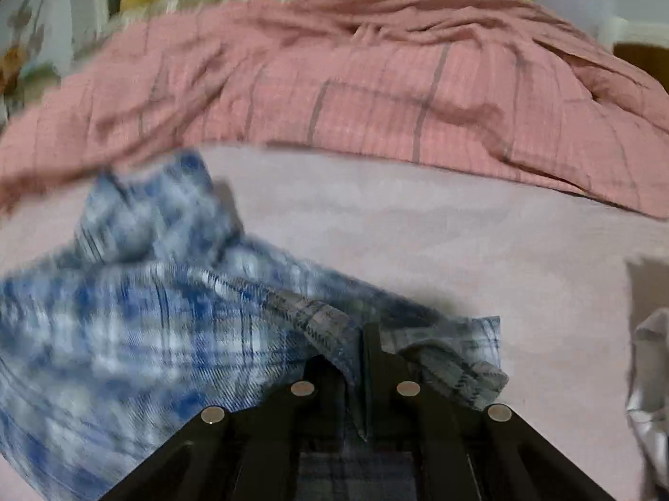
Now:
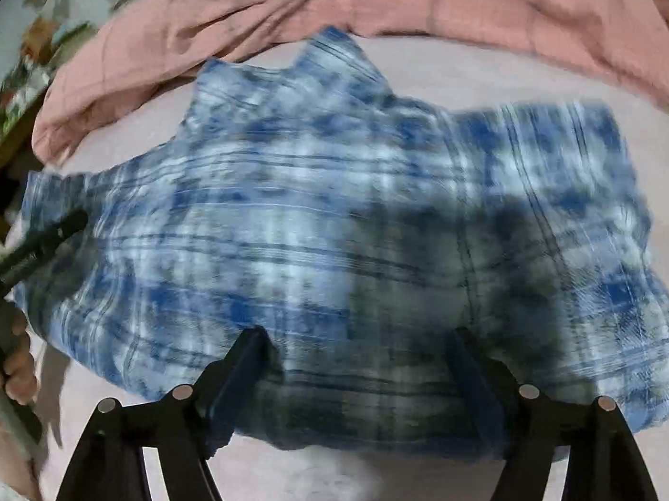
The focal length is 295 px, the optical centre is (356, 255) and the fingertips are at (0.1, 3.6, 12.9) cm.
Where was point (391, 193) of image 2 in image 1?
[171, 385]
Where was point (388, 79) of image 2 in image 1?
[241, 211]
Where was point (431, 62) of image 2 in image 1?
[300, 181]
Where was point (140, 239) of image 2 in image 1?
[6, 371]
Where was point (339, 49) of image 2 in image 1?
[188, 182]
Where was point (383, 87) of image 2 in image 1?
[222, 228]
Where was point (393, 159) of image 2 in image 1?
[180, 349]
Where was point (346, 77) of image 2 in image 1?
[188, 216]
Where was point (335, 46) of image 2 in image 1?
[185, 179]
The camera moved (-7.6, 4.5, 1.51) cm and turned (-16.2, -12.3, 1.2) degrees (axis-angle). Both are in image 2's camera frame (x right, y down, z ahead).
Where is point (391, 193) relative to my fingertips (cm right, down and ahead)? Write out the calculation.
Same point in image 1: (171, 385)
Lens distortion: too large to triangulate
Depth by eye: about 13.5 cm
Right of the camera = (x - centre x) * depth / focal length = (391 - 356) * 13.5 / 295 = 1.6 cm
Down from the camera = (y - centre y) * depth / focal length = (193 - 255) * 13.5 / 295 = -2.8 cm
From the fingertips = (right, down, depth) - fingertips = (1.6, -2.8, 13.5) - (0.1, 3.6, 12.9) = (1.5, -6.4, 0.6) cm
Would the fingertips close on that exact spot? no
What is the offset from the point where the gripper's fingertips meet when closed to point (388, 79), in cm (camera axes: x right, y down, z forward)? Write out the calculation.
Same point in image 1: (241, 211)
Lens distortion: too large to triangulate
Depth by eye: about 22.8 cm
Right of the camera: about 2.9 cm
Down from the camera: about -15.7 cm
From the fingertips = (right, down, depth) - fingertips = (2.9, -15.7, 22.8) - (0.1, 3.6, 12.9) = (2.8, -19.3, 9.9) cm
Would the fingertips close on that exact spot? no
